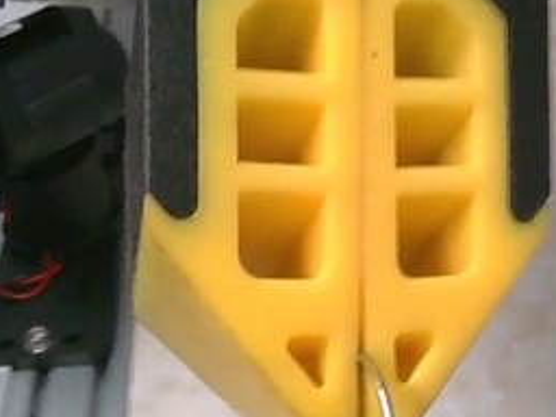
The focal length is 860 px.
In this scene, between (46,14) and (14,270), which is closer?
(46,14)

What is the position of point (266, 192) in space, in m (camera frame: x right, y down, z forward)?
(-0.001, -0.002, 0.098)

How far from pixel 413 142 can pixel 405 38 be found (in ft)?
0.044

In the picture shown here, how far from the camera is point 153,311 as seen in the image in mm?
113

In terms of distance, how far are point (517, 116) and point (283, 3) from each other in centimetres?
3.2

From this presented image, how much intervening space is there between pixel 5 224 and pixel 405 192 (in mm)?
411

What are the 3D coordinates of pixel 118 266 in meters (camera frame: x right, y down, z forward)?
(-0.089, 0.032, 0.483)

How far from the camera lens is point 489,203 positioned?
104mm

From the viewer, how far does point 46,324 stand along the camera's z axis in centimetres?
45.3

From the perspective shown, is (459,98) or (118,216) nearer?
(459,98)

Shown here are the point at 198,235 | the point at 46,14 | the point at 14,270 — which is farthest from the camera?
the point at 14,270

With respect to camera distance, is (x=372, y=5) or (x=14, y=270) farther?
(x=14, y=270)

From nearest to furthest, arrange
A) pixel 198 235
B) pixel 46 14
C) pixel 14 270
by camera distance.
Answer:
pixel 198 235 → pixel 46 14 → pixel 14 270

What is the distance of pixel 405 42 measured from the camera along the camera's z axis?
0.109 metres

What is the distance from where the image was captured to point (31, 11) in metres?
0.402

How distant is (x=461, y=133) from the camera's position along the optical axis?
107mm

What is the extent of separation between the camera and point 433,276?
110 mm

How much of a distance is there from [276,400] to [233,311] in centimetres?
1.3

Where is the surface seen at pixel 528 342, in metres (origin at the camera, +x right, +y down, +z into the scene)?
(0.128, 0.068, 0.432)

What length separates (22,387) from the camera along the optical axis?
0.433 m

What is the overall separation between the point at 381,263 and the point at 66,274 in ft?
1.311

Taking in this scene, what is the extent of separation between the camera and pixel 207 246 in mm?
97
